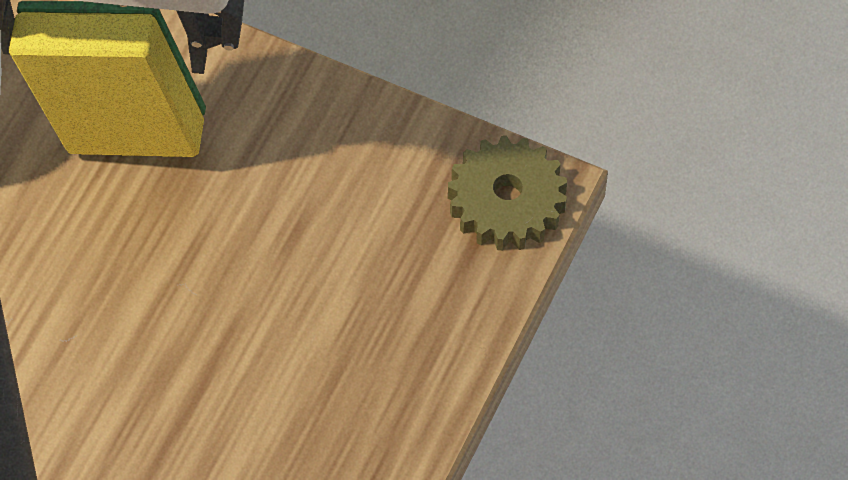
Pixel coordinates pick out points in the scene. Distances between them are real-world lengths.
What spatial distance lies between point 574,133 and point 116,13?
34.02 inches

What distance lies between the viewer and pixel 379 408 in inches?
57.57

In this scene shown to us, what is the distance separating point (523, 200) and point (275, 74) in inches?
5.83

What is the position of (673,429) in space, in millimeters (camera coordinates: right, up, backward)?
(175, -133, -2138)

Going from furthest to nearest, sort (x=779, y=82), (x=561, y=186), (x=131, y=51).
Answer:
(x=779, y=82)
(x=561, y=186)
(x=131, y=51)

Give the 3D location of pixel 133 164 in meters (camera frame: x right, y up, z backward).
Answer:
(-0.145, 0.038, -1.526)

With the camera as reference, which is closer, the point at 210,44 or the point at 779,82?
the point at 210,44

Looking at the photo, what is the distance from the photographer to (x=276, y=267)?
4.917ft

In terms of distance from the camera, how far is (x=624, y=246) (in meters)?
2.208

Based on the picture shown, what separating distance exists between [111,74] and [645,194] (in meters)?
0.853

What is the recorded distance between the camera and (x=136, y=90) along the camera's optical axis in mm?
1447

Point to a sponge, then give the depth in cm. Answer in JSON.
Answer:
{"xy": [108, 78], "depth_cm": 143.9}

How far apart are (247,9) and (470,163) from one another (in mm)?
816

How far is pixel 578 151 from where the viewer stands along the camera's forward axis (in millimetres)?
2246

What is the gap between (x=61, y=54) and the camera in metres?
1.423

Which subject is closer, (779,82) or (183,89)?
(183,89)

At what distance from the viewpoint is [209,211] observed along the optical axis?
151.3 cm

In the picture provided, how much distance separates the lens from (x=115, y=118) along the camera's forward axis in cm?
147.7
